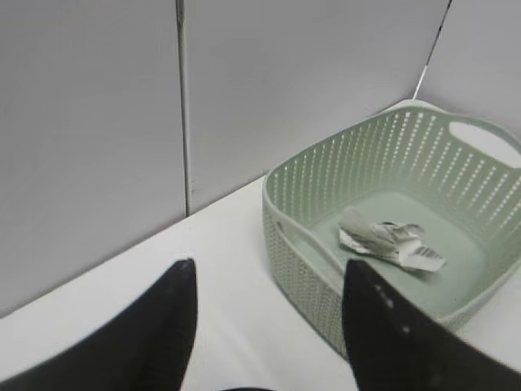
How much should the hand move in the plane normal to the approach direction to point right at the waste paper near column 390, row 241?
right 10.1 cm; down 8.9 cm
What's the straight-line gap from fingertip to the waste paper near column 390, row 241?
~22.9 cm
